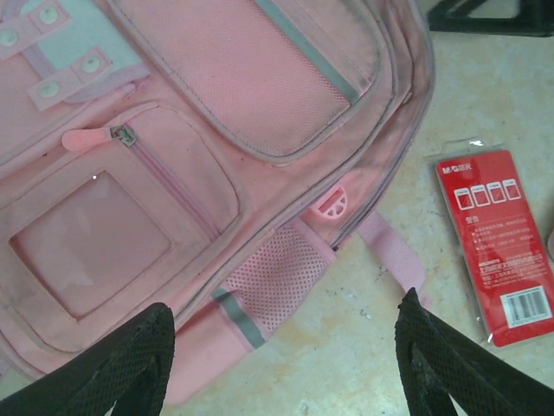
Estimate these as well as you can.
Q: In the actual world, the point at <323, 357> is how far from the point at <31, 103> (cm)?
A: Looks like 27.6 cm.
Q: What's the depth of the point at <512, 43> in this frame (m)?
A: Roughly 0.345 m from the viewpoint.
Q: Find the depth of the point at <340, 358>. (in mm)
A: Somewhere near 270 mm.
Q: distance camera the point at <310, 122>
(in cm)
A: It's 24.0 cm away.
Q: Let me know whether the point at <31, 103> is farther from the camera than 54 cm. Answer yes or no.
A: no
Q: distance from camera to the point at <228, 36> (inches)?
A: Somewhere near 9.7 in.
